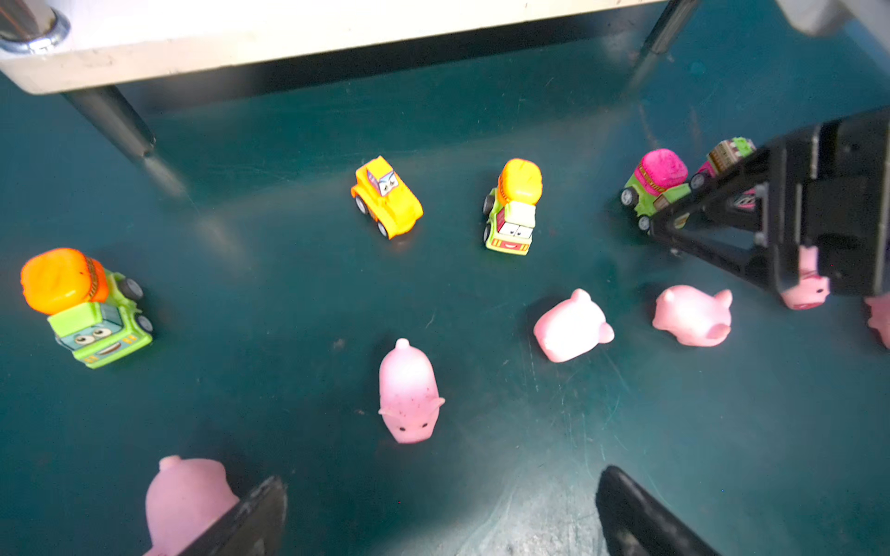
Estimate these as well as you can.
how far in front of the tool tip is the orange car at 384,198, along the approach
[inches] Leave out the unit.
5.5
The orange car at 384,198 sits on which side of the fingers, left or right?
left
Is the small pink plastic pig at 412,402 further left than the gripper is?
Yep
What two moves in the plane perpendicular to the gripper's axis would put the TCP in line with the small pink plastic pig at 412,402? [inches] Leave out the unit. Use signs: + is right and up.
(-0.5, -0.9)
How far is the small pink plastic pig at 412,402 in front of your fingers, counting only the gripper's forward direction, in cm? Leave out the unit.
5.8
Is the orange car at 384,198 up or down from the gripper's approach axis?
up
